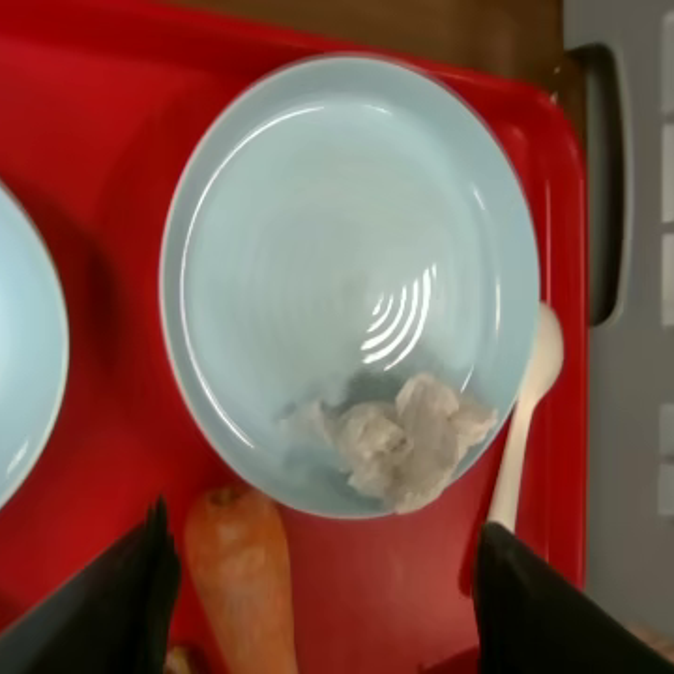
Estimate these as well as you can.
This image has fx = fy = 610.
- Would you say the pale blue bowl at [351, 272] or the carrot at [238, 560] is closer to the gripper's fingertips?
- the carrot
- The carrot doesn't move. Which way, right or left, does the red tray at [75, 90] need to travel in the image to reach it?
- right
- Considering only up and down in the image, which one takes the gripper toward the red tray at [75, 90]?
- up
